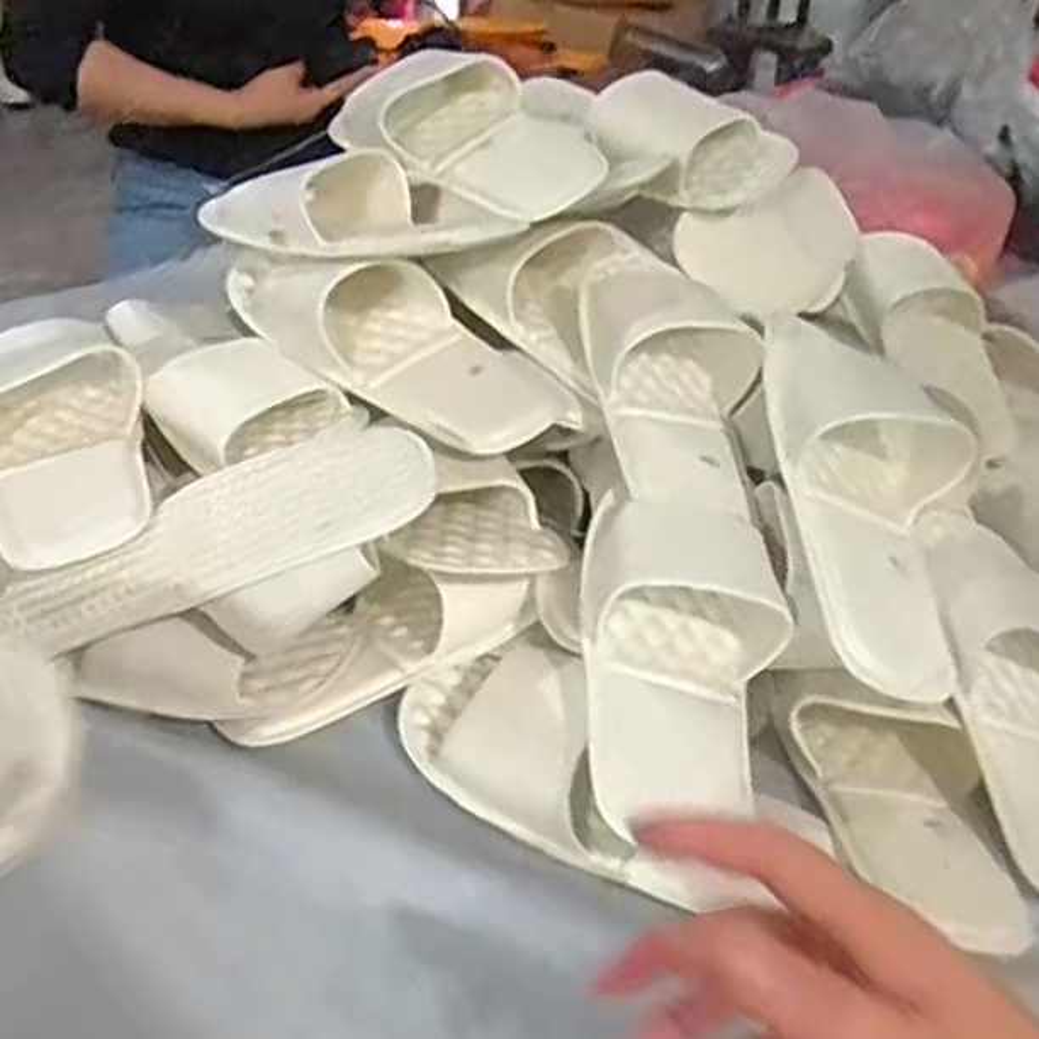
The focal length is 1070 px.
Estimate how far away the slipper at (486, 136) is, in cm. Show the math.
Opposite edges: (365, 82), (596, 189)
True size across the view ≈ 16.9 cm
Size in the image = √((596 - 365)² + (189 - 82)²) = 255 px
Depth = focal length × true size / size in the image = 1070 × 16.9 / 255 = 70.9 cm
